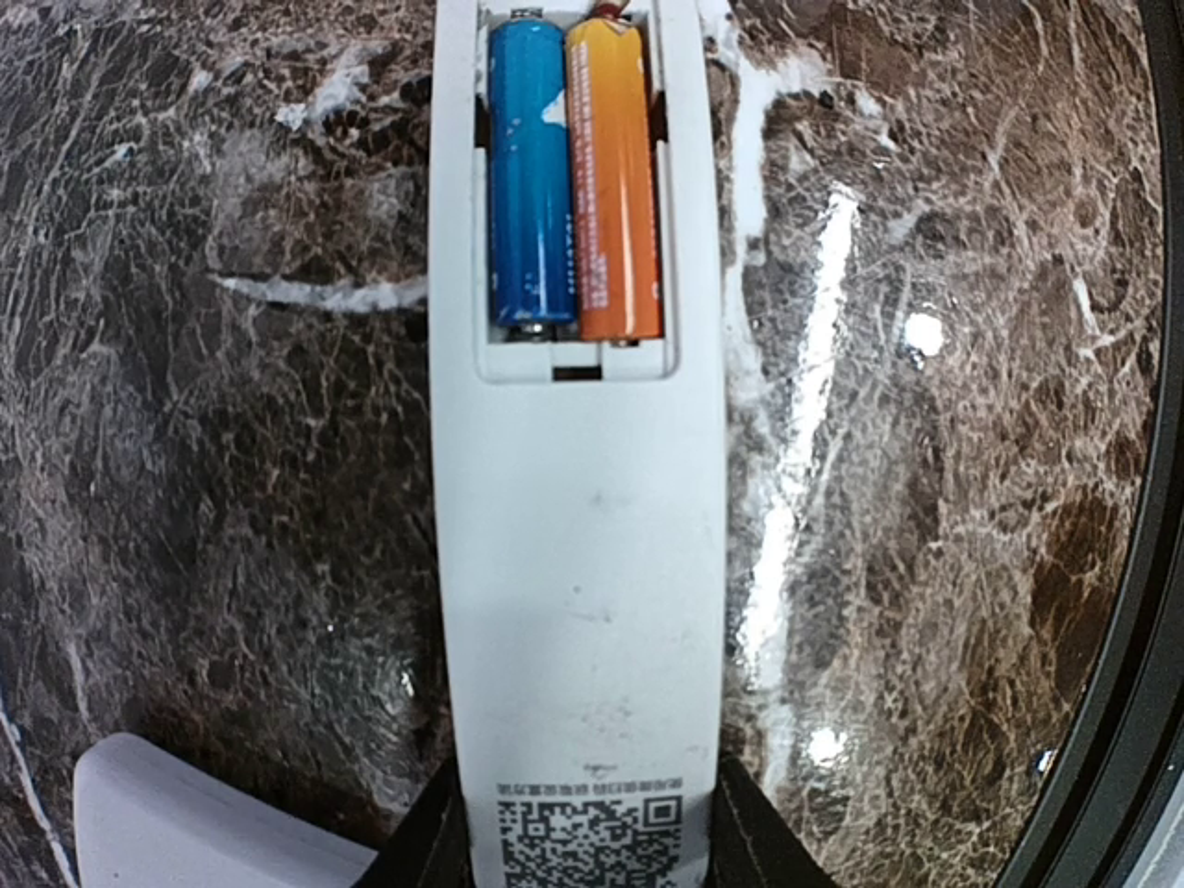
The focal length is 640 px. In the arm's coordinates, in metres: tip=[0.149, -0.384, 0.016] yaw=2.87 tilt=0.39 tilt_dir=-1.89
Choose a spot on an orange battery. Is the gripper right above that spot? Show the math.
Orange battery: at (605, 54)
Spot straight below the gripper: (590, 769)
Gap right in the image ≈ 0.003 m
Gap up in the image ≈ 0.104 m
Image right, in the arm's axes = (cos(yaw), sin(yaw)) = (cos(2.87), sin(2.87)) = (-0.963, 0.268)
Image up, in the arm's axes = (-sin(yaw), cos(yaw)) = (-0.268, -0.963)
Move = gap right × image right + gap up × image up = 0.003 × (-0.963, 0.268) + 0.104 × (-0.268, -0.963) = (-0.031, -0.099) m
New position = tip + move = (0.149, -0.384) + (-0.031, -0.099) = (0.118, -0.483) m
Distance to move = √((-0.031)² + (-0.099)²) = 0.104 m
Lined up (within 0.02 m)? 0.104 ≥ 0.02, so no
